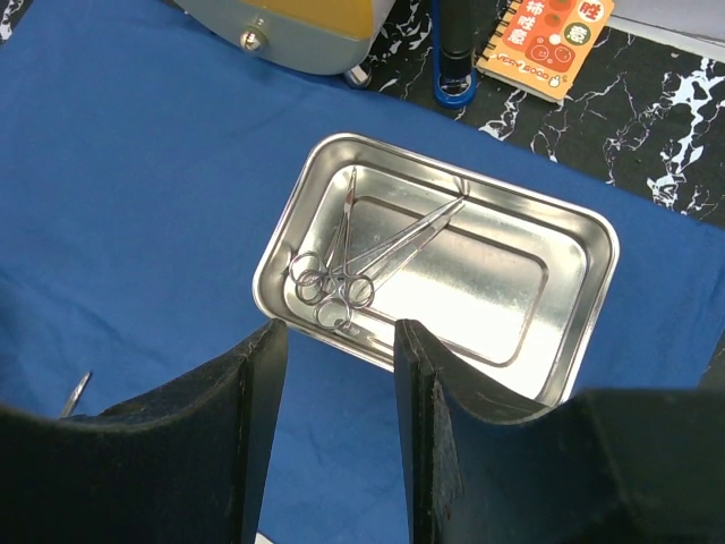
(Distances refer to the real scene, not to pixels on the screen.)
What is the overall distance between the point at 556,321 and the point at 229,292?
0.271m

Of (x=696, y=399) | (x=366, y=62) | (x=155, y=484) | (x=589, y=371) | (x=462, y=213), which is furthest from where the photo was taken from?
(x=366, y=62)

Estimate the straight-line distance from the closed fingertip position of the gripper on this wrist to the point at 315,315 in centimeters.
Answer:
22.5

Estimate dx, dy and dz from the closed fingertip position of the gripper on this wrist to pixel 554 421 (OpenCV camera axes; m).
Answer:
(0.026, -0.003, -0.108)

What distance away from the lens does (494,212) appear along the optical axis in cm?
36.3

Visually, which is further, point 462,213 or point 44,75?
point 44,75

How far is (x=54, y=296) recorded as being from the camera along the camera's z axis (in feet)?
1.362

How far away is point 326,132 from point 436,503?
1.195 feet

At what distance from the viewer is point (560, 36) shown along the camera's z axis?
0.377m

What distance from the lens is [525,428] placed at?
43 millimetres

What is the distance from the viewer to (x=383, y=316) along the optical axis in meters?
0.364

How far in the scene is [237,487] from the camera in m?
0.089

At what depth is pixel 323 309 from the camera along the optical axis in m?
0.373

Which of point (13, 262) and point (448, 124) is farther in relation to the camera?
point (13, 262)

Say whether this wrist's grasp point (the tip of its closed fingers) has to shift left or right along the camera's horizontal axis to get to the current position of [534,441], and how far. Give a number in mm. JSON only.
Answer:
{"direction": "right", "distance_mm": 25}

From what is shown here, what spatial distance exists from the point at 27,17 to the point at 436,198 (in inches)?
19.76

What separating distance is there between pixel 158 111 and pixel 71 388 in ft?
0.894

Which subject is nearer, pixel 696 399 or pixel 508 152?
pixel 696 399

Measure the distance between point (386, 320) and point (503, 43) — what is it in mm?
259

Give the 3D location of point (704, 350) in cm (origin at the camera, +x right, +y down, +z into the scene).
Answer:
(24.4, 5.3, 31.5)

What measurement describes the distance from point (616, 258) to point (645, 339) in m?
0.073

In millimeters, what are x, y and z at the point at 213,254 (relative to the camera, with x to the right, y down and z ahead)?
(-134, -19, 398)

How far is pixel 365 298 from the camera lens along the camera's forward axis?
14.49 inches

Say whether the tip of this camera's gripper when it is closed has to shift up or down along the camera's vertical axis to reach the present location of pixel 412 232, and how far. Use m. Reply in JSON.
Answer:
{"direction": "up", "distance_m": 0.053}

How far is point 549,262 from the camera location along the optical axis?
0.350 metres

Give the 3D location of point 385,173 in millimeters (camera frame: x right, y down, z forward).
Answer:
(19, -88, 384)

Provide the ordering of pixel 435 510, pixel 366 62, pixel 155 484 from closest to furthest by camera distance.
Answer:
pixel 155 484 → pixel 435 510 → pixel 366 62
